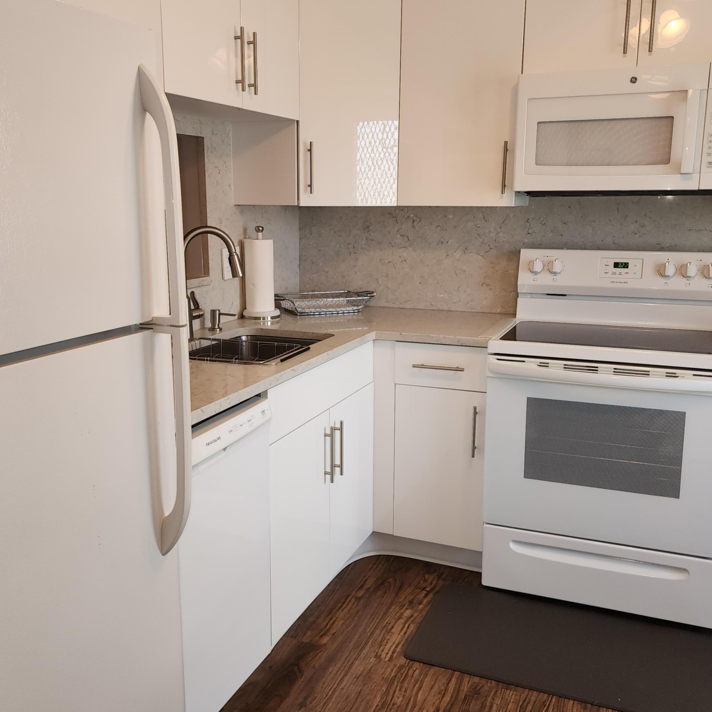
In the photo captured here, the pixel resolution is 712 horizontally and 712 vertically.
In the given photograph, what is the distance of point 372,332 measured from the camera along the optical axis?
256 cm

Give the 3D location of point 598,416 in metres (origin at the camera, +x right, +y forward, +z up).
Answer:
(0.76, 2.31, -0.19)

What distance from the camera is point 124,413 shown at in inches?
43.8

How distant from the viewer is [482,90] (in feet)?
8.47

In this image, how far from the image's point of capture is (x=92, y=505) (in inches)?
42.0

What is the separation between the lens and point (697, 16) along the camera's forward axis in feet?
7.48

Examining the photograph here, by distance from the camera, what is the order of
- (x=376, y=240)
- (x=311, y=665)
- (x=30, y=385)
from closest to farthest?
(x=30, y=385) < (x=311, y=665) < (x=376, y=240)

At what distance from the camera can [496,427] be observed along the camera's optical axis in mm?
2431

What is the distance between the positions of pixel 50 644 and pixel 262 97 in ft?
5.92

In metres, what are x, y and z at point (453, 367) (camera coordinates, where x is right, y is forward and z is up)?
(0.33, 2.51, -0.04)

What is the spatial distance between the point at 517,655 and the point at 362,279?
5.41 feet

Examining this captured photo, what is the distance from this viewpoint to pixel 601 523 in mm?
2356

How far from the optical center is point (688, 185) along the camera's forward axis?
91.2 inches

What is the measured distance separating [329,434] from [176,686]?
1.04m

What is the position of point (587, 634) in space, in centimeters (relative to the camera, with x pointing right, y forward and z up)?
(72, 231, -87)

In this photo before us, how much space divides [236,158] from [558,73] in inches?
46.2

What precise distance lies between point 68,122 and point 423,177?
1896 millimetres

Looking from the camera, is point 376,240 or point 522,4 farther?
point 376,240

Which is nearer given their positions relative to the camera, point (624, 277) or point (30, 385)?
point (30, 385)

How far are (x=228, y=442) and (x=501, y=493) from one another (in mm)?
1164

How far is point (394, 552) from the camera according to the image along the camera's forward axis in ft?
9.31

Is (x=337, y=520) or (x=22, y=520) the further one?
(x=337, y=520)

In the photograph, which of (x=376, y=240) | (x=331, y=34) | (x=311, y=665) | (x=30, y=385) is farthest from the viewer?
(x=376, y=240)
